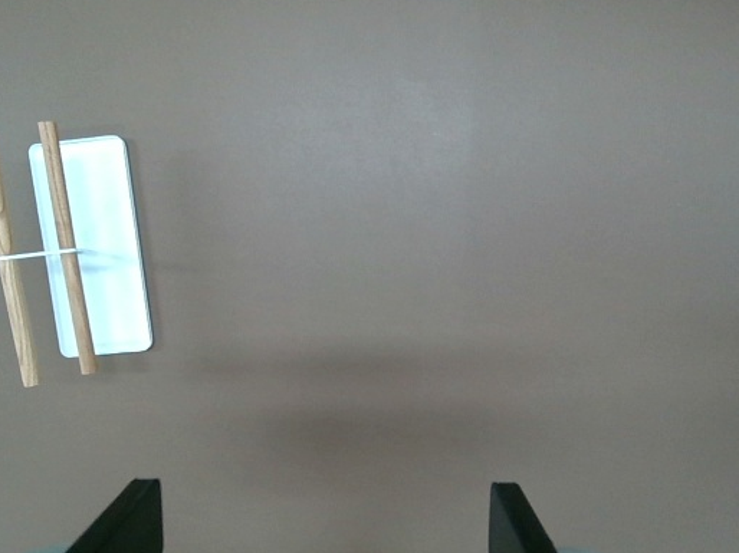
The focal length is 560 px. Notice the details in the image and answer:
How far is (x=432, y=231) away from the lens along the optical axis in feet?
2.03

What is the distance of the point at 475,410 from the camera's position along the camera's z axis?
0.64m

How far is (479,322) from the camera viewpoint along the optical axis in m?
0.63

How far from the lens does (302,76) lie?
0.60m

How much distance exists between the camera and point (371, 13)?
59.3 cm

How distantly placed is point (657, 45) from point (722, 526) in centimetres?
55.3

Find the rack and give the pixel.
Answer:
[58,256]

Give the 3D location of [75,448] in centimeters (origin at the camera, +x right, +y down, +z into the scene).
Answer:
(-34.9, 20.5, 65.1)

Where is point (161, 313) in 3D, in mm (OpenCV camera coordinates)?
(-237, 43, 631)

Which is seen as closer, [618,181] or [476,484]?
[618,181]

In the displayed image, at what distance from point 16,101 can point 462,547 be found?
0.72 metres

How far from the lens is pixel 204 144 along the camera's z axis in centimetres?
61.0

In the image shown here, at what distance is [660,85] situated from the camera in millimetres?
597

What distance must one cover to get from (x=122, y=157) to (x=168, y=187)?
0.06 metres

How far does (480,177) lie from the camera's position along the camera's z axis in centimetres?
61.0

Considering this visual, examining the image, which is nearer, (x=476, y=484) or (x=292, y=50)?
(x=292, y=50)

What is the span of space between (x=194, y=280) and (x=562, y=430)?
1.490ft
